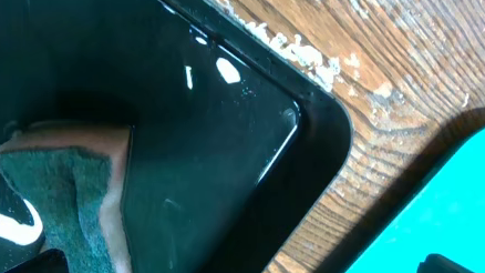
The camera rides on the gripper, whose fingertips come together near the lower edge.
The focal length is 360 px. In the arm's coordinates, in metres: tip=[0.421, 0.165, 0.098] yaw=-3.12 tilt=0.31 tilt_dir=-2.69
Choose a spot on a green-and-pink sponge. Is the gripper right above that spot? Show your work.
Green-and-pink sponge: at (78, 208)
Spot straight below the gripper: (189, 145)
Error right in the picture ≈ -0.052 m
Error up in the picture ≈ -0.015 m
Picture right, in the arm's axes = (cos(yaw), sin(yaw)) = (cos(-3.12), sin(-3.12)) = (-1.000, -0.022)
Picture up, in the arm's axes = (-sin(yaw), cos(yaw)) = (0.022, -1.000)
Move = error right × picture right + error up × picture up = -0.052 × (-1.000, -0.022) + (-0.015) × (0.022, -1.000) = (0.052, 0.016) m
Target = tip + move = (0.421, 0.165) + (0.052, 0.016) = (0.473, 0.181) m
Length of the move = √(0.052² + 0.016²) = 0.054 m
Lined up (within 0.02 m)? 0.054 ≥ 0.02, so no
